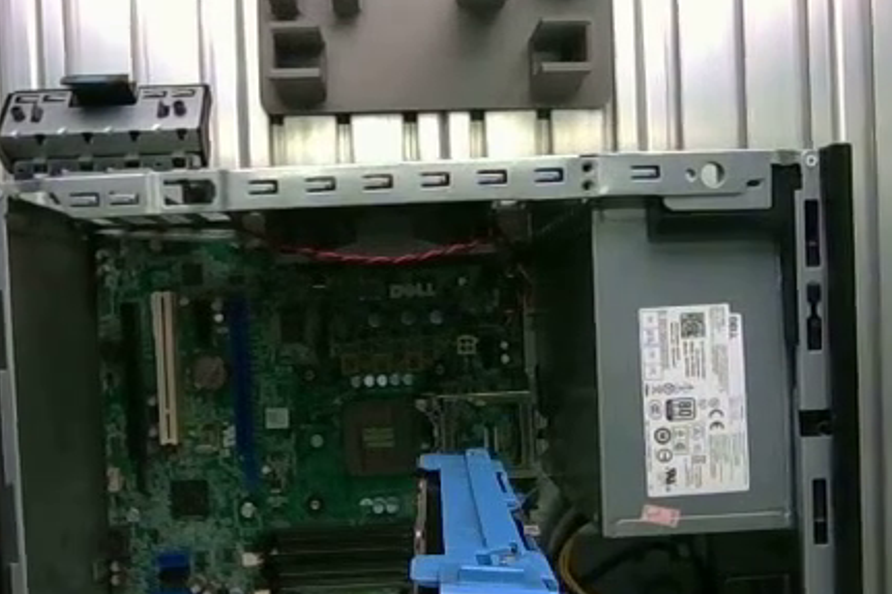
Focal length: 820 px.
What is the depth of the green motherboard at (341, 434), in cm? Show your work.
Real size ≈ 24.5 cm
Edge pixels: (107, 442), (537, 429)
Size in pixels = √((537 - 107)² + (442 - 429)²) = 430 px
Distance = focal length · real size / size in pixels = 820 · 24.5 / 430 = 46.7 cm
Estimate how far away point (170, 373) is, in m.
0.46
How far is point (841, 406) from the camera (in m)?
0.32
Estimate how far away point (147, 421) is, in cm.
46.7
